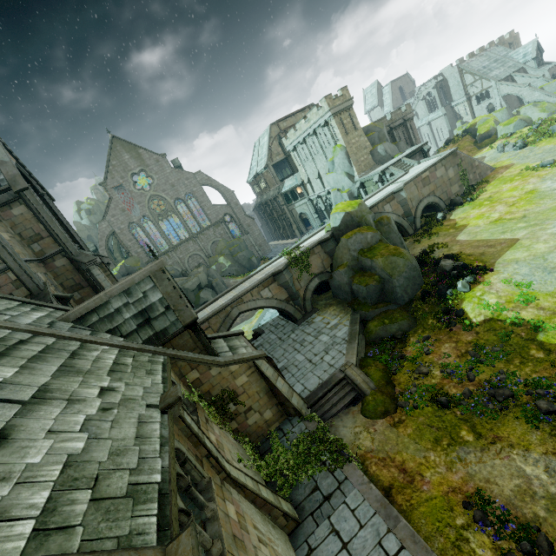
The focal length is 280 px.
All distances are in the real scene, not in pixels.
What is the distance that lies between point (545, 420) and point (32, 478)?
48.2 feet

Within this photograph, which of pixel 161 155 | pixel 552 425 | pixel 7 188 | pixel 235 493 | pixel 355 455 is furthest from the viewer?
pixel 161 155

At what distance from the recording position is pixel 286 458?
12.4 metres

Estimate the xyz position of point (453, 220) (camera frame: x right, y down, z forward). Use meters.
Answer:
(16.25, -5.36, 25.81)

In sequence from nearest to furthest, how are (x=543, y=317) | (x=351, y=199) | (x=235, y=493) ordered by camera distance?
(x=235, y=493)
(x=543, y=317)
(x=351, y=199)

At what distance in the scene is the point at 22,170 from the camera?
1806cm

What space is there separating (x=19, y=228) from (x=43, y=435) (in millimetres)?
16255

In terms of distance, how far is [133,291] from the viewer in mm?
13344

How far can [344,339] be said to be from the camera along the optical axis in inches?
727

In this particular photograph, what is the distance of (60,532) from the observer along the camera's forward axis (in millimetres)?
3996

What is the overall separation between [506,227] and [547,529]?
18638mm

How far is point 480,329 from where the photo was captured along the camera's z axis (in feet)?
47.7

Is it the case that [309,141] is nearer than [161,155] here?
Yes

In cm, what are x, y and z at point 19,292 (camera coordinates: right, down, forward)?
(-1343, 74, 1445)

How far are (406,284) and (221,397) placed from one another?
44.2 feet

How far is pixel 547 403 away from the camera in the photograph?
1023 centimetres

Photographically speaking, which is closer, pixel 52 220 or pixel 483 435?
pixel 483 435

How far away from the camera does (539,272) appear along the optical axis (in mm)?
14938

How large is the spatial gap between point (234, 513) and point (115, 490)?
439cm

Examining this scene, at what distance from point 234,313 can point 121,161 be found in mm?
40559

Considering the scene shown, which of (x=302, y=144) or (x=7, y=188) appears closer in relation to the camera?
(x=7, y=188)

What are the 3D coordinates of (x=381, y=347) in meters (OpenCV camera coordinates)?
(6.62, 4.41, 17.73)

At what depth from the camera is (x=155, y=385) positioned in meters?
9.20
